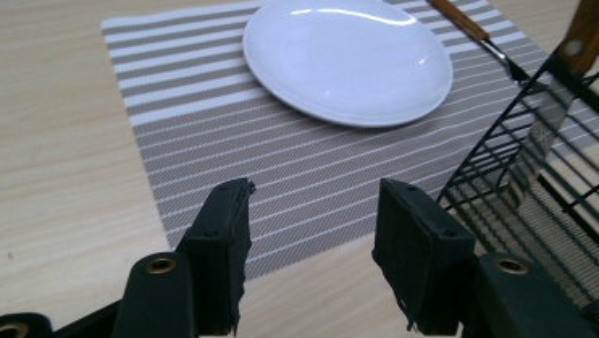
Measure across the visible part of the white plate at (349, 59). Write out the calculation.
Actual span ≈ 19.6 cm
Edge pixels: (247, 62), (449, 62)
Span in the image = 449 − 247 = 202 px
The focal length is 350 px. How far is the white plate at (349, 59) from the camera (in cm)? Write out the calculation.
Depth = focal length × actual span / span in the image = 350 × 19.6 / 202 = 34.0 cm
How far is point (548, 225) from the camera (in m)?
0.267
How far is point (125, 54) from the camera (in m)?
0.326
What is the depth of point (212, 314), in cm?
7.9
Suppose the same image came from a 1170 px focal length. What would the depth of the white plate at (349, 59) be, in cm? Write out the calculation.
Depth = focal length × actual span / span in the image = 1170 × 19.6 / 202 = 113.5 cm
